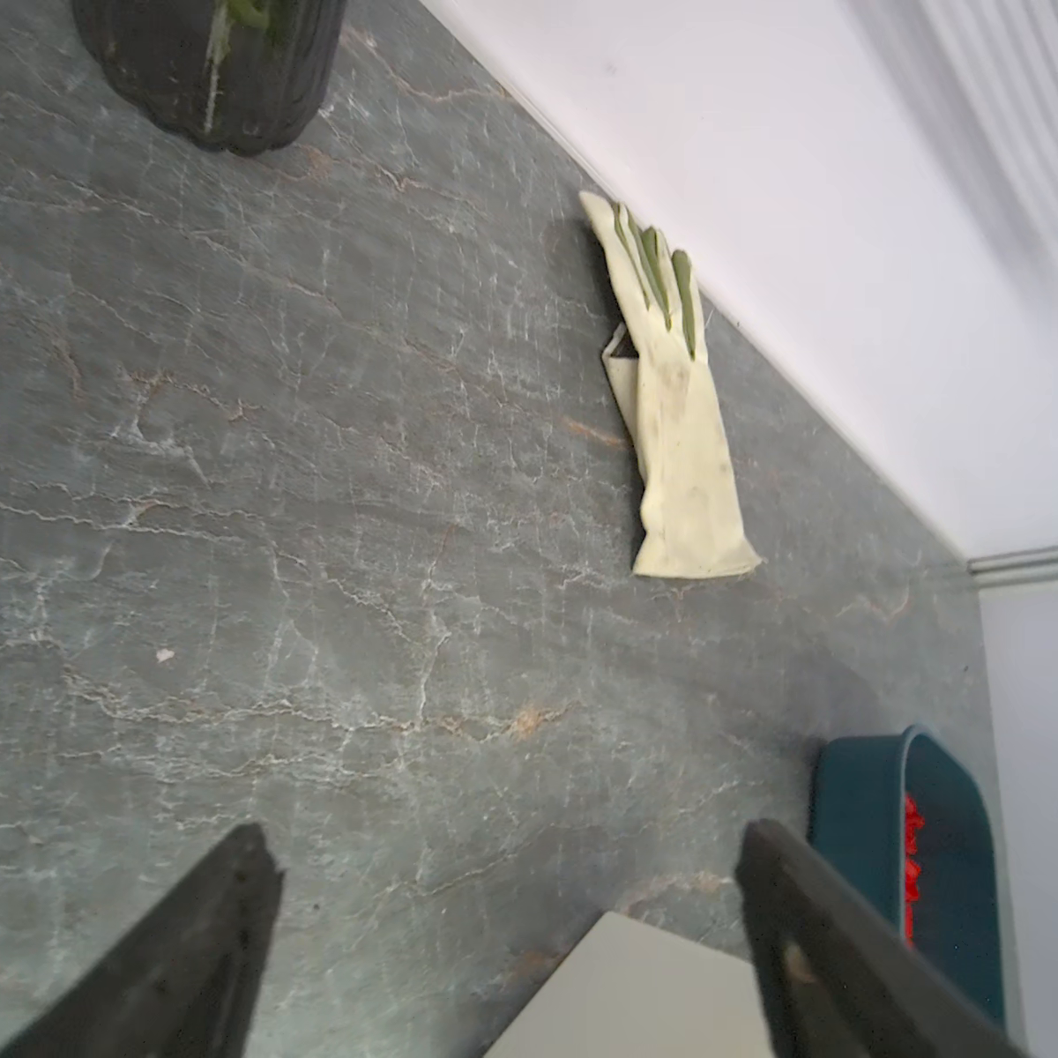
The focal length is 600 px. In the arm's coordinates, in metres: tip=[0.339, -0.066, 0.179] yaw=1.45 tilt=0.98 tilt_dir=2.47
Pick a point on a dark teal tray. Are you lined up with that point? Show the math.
Dark teal tray: at (872, 769)
Going straight down, the gripper lands at: (224, 787)
Offset right in the picture ≈ 0.409 m
Offset up in the picture ≈ -0.008 m, ignoring height (the point only appears above the landing spot because of the viewpoint)
Picture right, in the arm's axes = (cos(yaw), sin(yaw)) = (cos(1.45), sin(1.45)) = (0.121, 0.993)
Picture up, in the arm's axes = (-sin(yaw), cos(yaw)) = (-0.993, 0.121)
Move = offset right × picture right + offset up × picture up = 0.409 × (0.121, 0.993) + (-0.008) × (-0.993, 0.121) = (0.057, 0.405) m
New position = tip + move = (0.339, -0.066) + (0.057, 0.405) = (0.396, 0.339) m
Length of the move = √(0.057² + 0.405²) = 0.409 m
Lined up (within 0.02 m)? 0.409 ≥ 0.02, so no
